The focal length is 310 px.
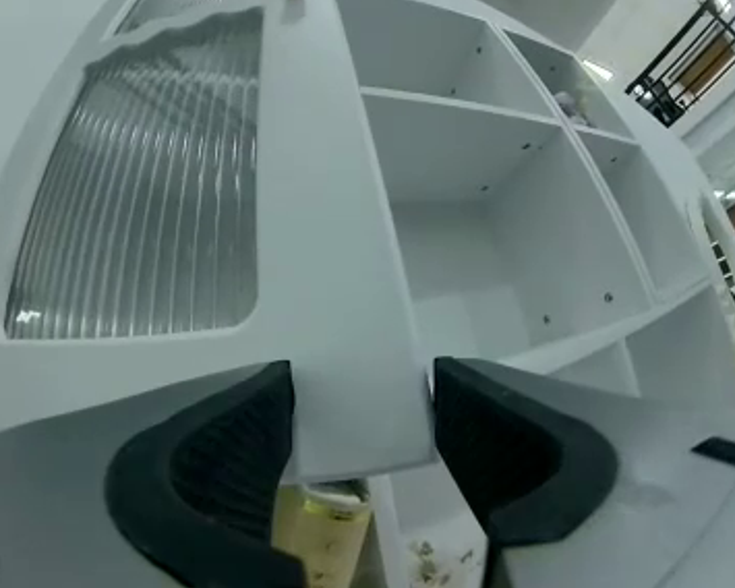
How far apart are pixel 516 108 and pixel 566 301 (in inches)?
14.45

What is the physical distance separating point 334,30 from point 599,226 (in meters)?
0.464

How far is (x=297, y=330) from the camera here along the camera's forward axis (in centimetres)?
11.5

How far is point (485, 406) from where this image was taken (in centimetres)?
7.8

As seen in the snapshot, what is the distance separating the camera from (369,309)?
114 millimetres

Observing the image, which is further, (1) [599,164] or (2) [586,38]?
(2) [586,38]

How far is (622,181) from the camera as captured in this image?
56.4 centimetres

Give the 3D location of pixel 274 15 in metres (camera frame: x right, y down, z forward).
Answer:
(-0.057, -0.162, 0.133)

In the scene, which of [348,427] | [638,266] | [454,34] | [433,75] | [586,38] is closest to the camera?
[348,427]

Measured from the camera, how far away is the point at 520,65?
452 mm

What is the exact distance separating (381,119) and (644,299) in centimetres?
43.9

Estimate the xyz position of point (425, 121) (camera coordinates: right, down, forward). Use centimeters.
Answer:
(8.0, -22.8, 36.9)

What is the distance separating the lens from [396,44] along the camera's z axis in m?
0.518

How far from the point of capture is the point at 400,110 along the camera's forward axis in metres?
0.344

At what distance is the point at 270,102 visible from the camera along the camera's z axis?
123 millimetres

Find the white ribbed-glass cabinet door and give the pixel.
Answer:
[177, 206]

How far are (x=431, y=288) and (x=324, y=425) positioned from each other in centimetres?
44.5

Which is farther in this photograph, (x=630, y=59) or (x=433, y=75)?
(x=630, y=59)
